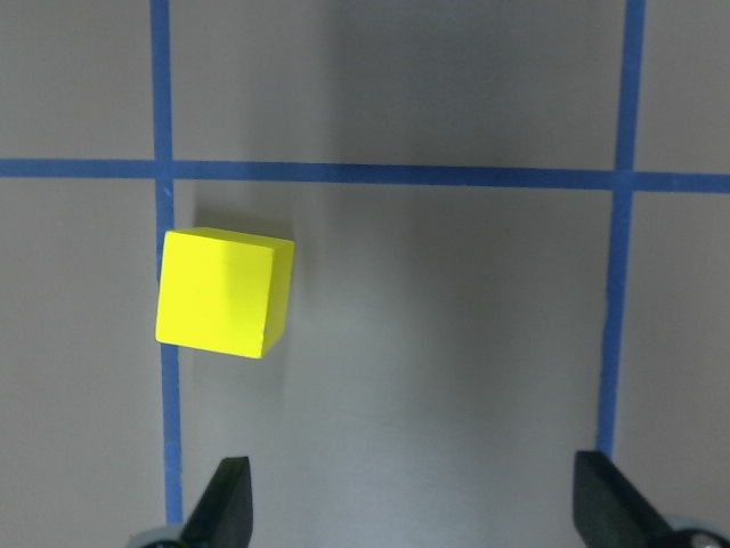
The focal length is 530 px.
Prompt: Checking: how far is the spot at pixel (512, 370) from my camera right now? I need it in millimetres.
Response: Maybe 286 mm.

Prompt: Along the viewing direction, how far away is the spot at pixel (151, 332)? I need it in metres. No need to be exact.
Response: 0.29 m, roughly.

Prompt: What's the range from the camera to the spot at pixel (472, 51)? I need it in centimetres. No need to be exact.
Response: The depth is 27 cm.

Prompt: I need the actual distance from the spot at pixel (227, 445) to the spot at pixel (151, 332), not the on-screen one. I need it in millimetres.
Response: Around 76 mm.

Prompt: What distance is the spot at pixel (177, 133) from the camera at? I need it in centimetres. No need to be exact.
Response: Roughly 28 cm from the viewpoint.

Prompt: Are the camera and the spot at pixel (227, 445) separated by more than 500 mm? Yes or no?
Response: no

